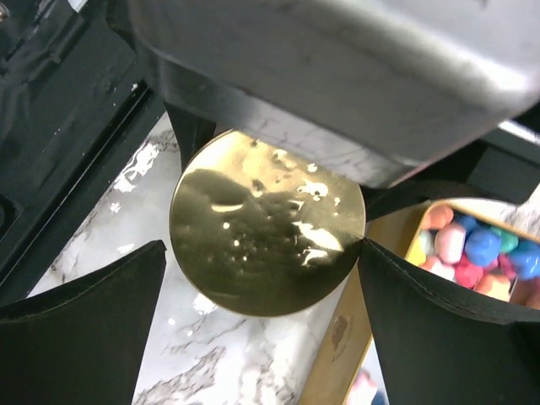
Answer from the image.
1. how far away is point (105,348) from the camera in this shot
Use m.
Somewhere near 0.095 metres.
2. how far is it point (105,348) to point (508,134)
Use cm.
They're about 12.6 centimetres apart.
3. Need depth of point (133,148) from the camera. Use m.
The camera is 0.192 metres from point (133,148).
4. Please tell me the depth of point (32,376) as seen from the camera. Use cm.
Looks like 6.7 centimetres.
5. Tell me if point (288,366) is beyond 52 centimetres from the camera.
No
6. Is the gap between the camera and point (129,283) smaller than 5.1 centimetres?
No
